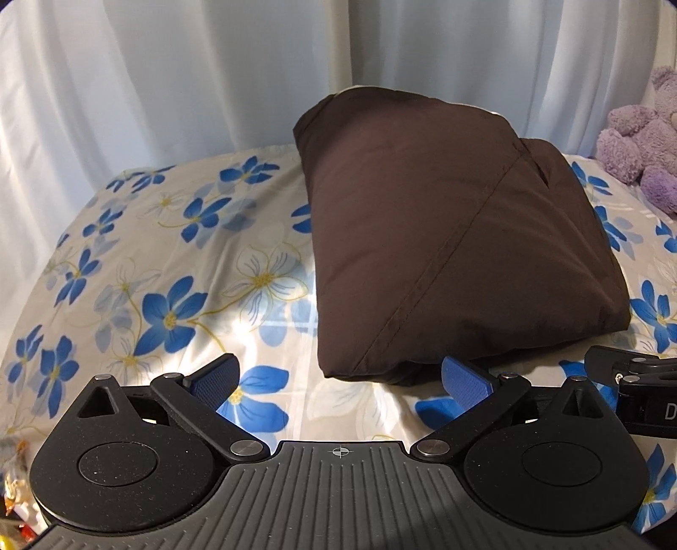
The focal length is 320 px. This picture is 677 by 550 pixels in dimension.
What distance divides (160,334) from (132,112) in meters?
0.55

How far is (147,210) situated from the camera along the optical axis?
17.48 inches

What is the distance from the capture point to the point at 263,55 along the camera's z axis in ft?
1.59

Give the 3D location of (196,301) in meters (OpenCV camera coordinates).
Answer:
(-0.155, 0.021, 0.310)

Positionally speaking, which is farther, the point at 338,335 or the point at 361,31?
the point at 361,31

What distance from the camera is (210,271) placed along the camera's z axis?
33.7 cm

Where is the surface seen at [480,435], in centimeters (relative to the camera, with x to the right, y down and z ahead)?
(3.3, 3.8, 6.5)

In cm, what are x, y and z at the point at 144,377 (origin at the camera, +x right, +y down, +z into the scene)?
(-19.2, 9.3, 25.2)

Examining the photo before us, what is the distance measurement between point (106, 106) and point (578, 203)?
2.806 ft

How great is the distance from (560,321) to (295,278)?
24.4 centimetres

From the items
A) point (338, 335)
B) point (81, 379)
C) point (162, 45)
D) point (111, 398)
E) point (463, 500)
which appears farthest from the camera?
point (162, 45)

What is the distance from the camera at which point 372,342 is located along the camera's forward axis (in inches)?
6.34

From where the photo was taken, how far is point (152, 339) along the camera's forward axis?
28.1 centimetres

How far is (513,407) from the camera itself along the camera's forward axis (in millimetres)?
75

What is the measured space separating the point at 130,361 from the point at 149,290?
0.320 ft

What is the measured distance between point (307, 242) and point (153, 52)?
0.54 meters

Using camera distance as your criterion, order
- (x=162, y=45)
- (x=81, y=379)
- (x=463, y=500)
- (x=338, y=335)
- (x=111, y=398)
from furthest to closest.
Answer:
(x=162, y=45)
(x=81, y=379)
(x=338, y=335)
(x=111, y=398)
(x=463, y=500)

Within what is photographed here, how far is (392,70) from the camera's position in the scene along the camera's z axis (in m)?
0.52

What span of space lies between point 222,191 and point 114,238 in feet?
0.66

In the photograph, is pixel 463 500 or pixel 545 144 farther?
pixel 545 144

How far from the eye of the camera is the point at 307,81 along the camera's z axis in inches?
21.25

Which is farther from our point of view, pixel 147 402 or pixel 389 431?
pixel 389 431

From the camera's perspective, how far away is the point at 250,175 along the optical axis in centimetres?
46.5
